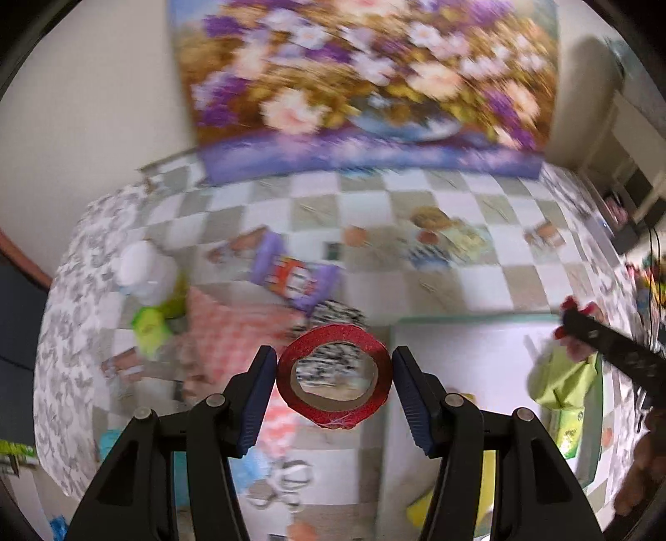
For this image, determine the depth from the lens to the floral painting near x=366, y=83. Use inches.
10.0

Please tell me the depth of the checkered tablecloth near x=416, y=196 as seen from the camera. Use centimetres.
32.1

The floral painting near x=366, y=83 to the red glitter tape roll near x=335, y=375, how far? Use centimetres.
34.7

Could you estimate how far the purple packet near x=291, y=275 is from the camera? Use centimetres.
24.3

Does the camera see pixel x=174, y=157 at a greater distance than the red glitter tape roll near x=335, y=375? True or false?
True

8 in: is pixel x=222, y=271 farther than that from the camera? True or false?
True

